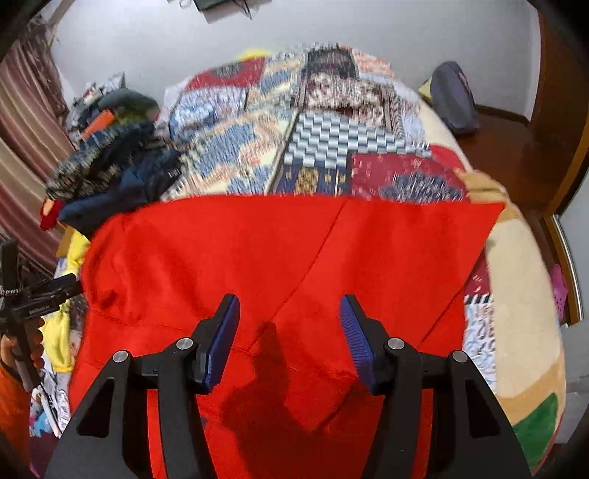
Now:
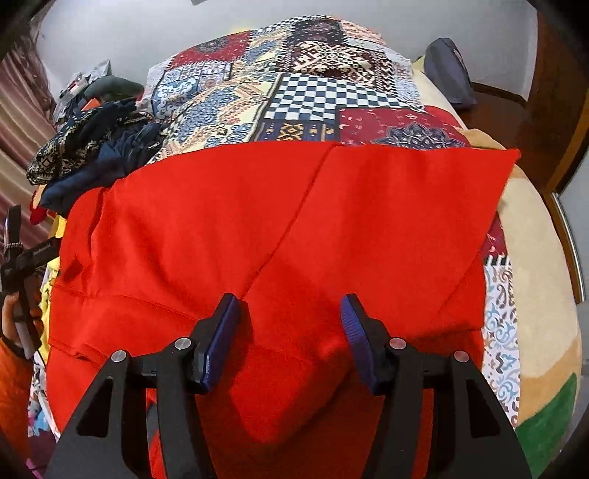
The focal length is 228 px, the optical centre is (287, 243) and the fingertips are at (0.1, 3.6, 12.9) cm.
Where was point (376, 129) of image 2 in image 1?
[383, 176]
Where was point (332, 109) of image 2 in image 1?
[344, 155]
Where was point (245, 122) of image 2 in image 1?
[266, 164]
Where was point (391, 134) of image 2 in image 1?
[397, 182]
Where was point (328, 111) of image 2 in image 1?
[340, 157]
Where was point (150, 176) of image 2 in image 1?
[178, 214]
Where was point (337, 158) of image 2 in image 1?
[350, 212]
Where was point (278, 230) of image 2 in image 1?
[299, 273]
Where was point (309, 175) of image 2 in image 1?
[325, 228]
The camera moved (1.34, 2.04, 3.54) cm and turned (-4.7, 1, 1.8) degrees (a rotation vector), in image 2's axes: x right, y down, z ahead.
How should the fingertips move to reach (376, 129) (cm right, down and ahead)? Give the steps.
Same point in image 1: (383, 176)
Lens distortion: too large to triangulate
Depth by eye ≈ 22.0 cm
Right of the camera ≈ 10.1 cm
Down from the camera ≈ -12.9 cm
Offset = (right, down, depth) - fingertips = (10.1, -12.9, 22.0) - (0.1, 3.6, 12.9) = (10.0, -16.5, 9.1) cm
Between the fingers? no
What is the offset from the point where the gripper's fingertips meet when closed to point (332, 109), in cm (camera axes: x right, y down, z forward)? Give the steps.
Same point in image 1: (344, 155)
Lens distortion: too large to triangulate
Depth by eye ≈ 25.4 cm
Right of the camera ≈ 5.8 cm
Down from the camera ≈ -17.3 cm
Offset = (right, down, depth) - fingertips = (5.8, -17.3, 25.4) - (0.1, 3.6, 12.9) = (5.7, -20.9, 12.5) cm
Between the fingers? no
